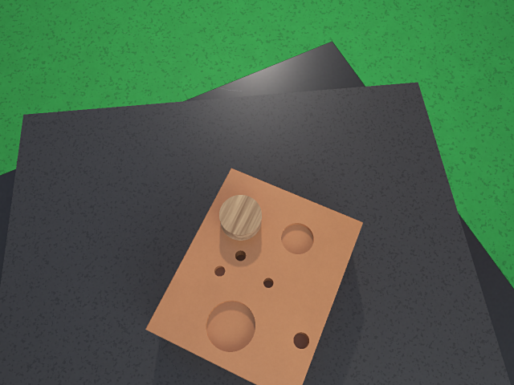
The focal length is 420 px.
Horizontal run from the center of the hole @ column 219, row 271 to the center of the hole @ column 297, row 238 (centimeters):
7.0 cm
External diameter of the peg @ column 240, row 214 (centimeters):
3.5 cm
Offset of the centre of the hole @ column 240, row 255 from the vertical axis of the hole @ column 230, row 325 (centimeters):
5.5 cm
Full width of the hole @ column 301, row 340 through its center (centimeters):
1.2 cm
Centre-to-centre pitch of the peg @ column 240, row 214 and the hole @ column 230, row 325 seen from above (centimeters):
8.6 cm
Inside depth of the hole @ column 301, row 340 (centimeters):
1.1 cm
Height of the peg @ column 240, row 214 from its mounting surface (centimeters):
1.6 cm
